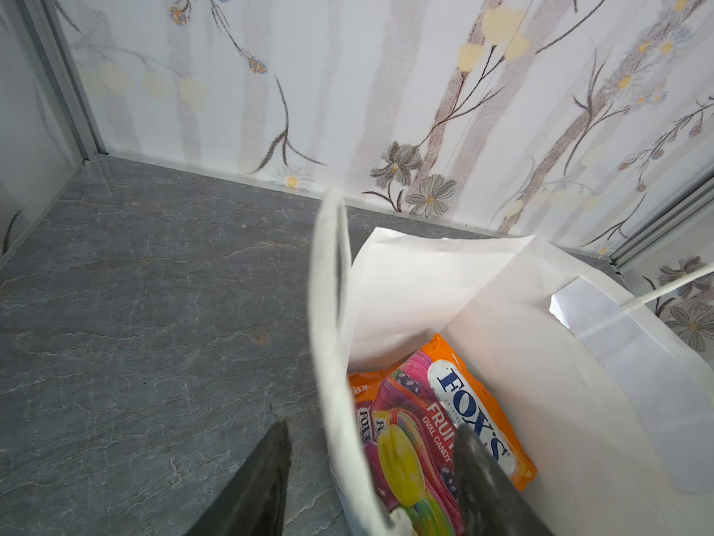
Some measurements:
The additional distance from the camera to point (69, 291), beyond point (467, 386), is 80 millimeters.
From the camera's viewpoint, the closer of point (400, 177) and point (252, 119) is point (252, 119).
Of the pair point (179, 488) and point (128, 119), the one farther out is point (128, 119).
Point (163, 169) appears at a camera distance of 499 millimeters.
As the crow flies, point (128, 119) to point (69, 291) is 276 millimeters.
